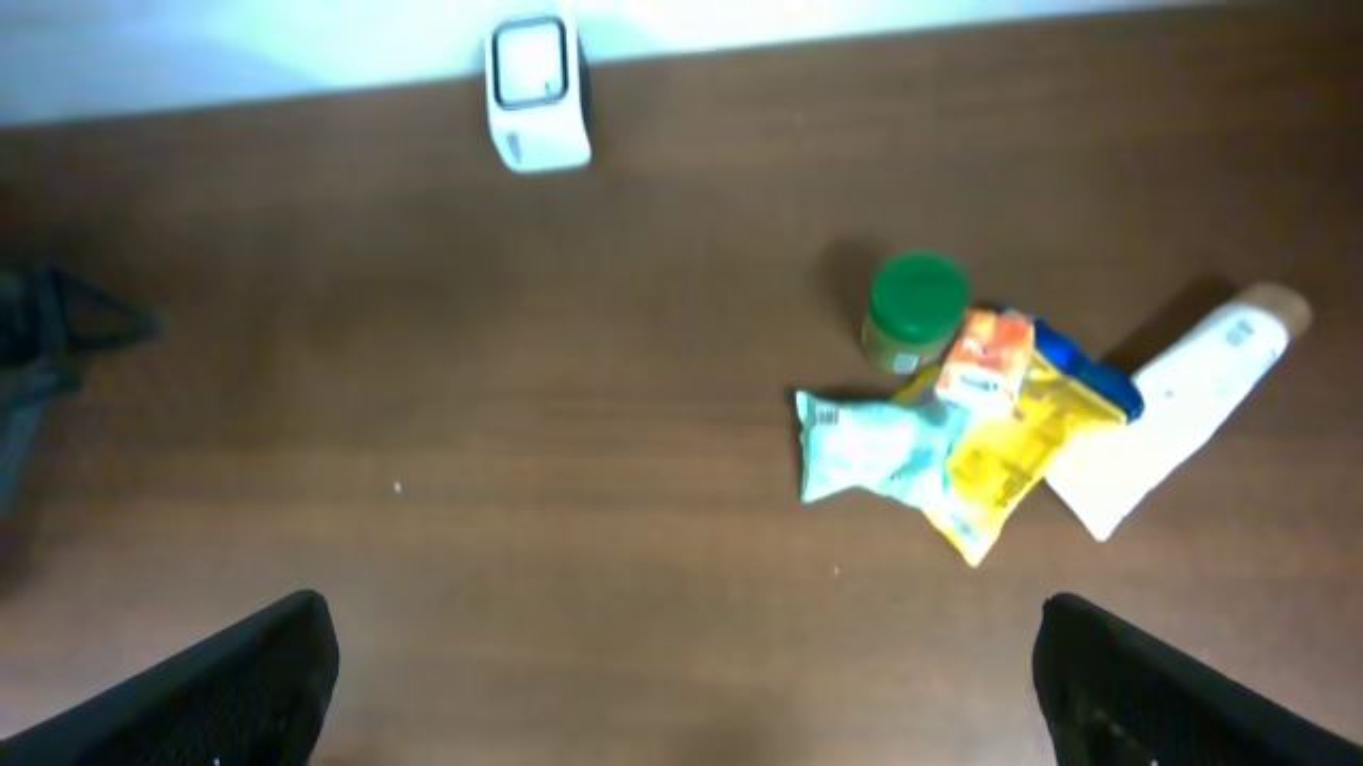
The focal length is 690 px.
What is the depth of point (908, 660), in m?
0.478
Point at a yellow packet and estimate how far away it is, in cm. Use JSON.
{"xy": [993, 464], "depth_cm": 48.5}
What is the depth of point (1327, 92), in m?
0.585
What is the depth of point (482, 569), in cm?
55.2
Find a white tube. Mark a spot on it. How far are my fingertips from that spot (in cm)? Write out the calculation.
Where the fingertips would meet: pixel (673, 634), depth: about 9.5 cm
White tube: pixel (1202, 373), depth: about 47.7 cm
Forward = object depth - fingertip depth = 47.7 - 9.5 = 38.2 cm
Right of the fingertips: about 36.8 cm
Down from the fingertips: about -4.0 cm
Straight-line distance = sqrt(forward^2 + right^2 + down^2) = sqrt(38.2^2 + 36.8^2 + (-4.0)^2) = 53.2 cm
